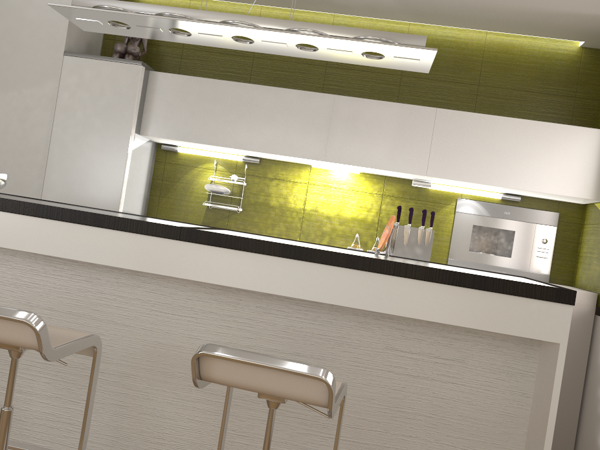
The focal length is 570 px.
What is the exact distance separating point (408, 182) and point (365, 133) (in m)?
0.53

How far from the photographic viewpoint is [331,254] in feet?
7.03

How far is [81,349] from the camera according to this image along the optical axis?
1863 mm

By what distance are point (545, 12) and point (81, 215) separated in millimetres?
2829

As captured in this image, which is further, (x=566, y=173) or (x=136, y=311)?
(x=566, y=173)

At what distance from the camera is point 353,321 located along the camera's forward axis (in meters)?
2.34

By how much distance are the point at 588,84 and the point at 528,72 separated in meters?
0.39

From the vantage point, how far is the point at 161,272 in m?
2.22

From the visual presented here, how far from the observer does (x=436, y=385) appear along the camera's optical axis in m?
2.30

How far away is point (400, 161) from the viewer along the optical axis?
359cm

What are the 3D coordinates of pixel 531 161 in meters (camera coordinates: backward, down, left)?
(-3.50, -0.39, -1.41)

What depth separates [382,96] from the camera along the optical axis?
3941 mm

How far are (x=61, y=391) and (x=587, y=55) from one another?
3701mm

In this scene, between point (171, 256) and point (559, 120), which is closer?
point (171, 256)

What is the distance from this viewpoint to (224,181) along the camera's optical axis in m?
3.98

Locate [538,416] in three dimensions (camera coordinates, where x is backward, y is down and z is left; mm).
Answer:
(-2157, 718, -895)

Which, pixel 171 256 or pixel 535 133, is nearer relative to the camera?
pixel 171 256

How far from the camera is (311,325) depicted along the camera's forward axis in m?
2.36

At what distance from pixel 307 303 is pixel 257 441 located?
0.61 metres

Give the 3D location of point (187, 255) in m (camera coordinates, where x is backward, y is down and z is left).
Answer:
(-2.21, 0.12, 0.43)

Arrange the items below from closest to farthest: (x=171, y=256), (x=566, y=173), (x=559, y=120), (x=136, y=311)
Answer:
(x=171, y=256)
(x=136, y=311)
(x=566, y=173)
(x=559, y=120)

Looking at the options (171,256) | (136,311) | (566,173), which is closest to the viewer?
(171,256)

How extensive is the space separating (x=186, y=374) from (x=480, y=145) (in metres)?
2.25
